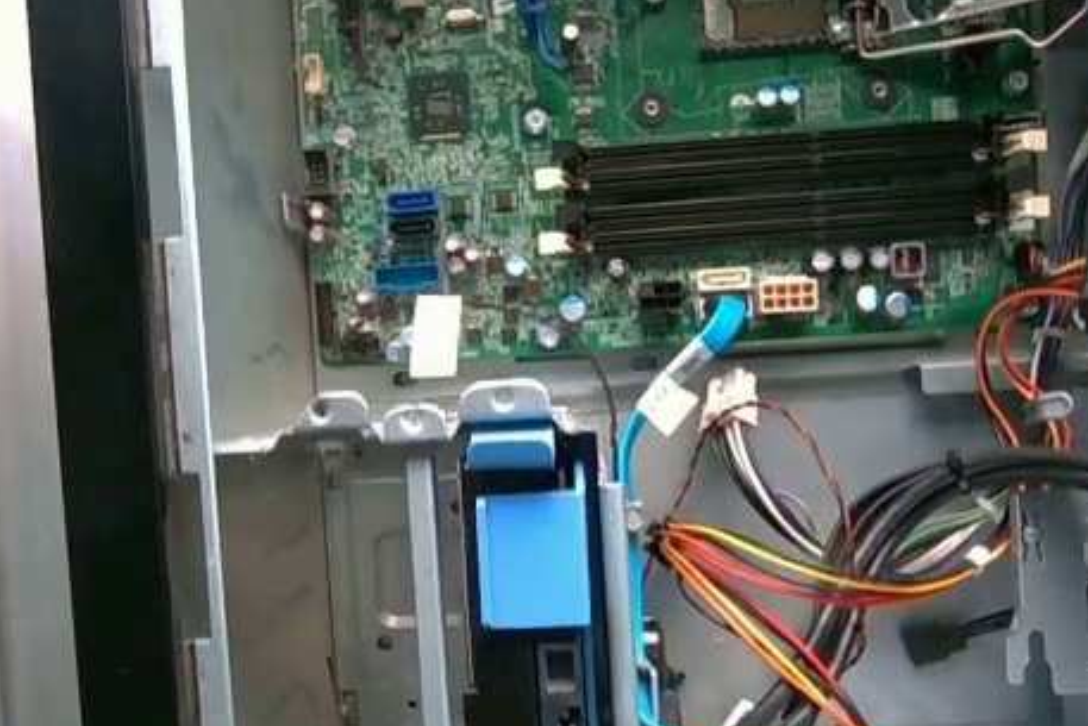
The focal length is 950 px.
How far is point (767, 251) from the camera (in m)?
0.315
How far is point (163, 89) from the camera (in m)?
0.176
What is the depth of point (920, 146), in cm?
30.8
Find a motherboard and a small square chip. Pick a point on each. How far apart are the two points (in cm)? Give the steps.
Motherboard: at (622, 82), depth ≈ 31.9 cm
Small square chip: at (436, 94), depth ≈ 32.3 cm
Difference in the image plane ≈ 6.3 cm
Depth difference = 32.3 − 31.9 = 0.4 cm
Straight-line distance = √(difference in the image plane² + depth difference²) = √(6.3² + 0.4²) = 6.3 cm
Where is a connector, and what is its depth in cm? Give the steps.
Position in the image: (791, 291)
Edge pixels: (758, 296), (820, 296)
Size in pixels = 820 − 758 = 62 px
Physical size ≈ 2.0 cm
Distance from the camera = focal length × physical size / size in pixels = 950 × 2.0 / 62 = 30.6 cm
